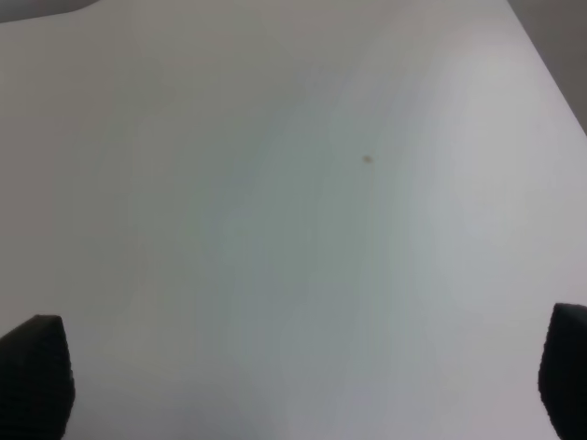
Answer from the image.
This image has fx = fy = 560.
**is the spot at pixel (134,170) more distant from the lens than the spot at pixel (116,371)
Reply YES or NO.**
YES.

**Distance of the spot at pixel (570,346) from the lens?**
0.112 metres.

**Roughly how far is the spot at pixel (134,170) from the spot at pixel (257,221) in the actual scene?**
0.107 metres.

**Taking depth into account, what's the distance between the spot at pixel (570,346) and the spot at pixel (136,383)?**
0.262 metres.

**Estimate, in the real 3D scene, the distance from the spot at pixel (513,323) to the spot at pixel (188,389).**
0.190 metres.

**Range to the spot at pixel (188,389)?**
0.316 metres.

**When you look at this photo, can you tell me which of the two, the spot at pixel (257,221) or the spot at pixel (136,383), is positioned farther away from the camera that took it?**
The spot at pixel (257,221).

